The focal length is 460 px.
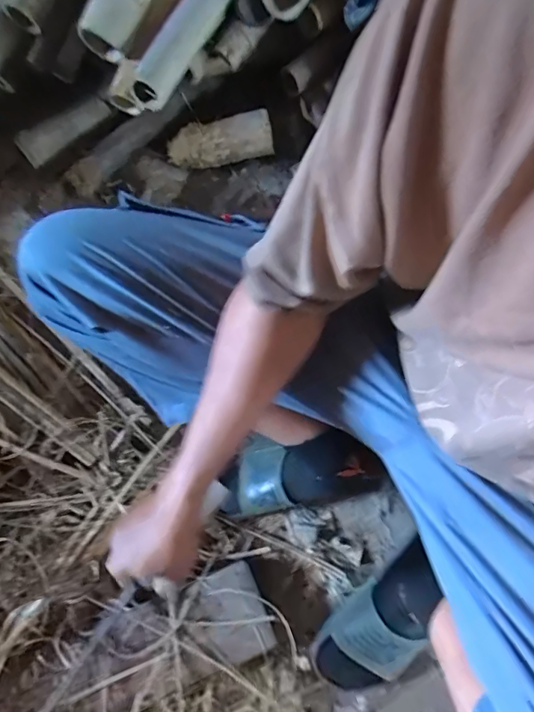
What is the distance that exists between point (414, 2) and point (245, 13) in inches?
29.15

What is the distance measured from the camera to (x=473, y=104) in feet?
0.623

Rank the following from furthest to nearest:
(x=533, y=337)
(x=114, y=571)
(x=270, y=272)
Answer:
(x=114, y=571)
(x=270, y=272)
(x=533, y=337)

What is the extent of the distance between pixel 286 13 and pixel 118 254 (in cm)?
53.8

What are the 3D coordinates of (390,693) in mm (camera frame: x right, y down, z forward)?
(178, 484, 661)

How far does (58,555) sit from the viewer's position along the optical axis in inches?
25.35

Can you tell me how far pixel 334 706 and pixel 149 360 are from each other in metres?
0.562

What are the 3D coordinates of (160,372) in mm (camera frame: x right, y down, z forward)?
(-120, 18, 517)

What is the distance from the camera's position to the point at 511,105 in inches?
7.19

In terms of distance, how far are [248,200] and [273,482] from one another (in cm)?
52.7

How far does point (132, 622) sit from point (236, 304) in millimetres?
493

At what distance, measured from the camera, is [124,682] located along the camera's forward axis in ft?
2.075

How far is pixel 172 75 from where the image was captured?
657 mm

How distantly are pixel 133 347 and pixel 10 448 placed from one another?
1.131 ft

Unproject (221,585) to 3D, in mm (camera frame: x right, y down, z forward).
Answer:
(-65, 324, 654)

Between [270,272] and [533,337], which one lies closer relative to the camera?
[533,337]

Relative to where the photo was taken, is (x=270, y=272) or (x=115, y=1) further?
(x=115, y=1)

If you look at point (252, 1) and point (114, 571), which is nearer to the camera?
point (114, 571)

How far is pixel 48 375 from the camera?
2.540 ft

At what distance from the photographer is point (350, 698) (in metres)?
0.658

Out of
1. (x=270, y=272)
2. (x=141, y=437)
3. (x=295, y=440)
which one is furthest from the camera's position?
(x=141, y=437)

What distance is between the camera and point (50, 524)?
0.650m

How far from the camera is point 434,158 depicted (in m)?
0.224
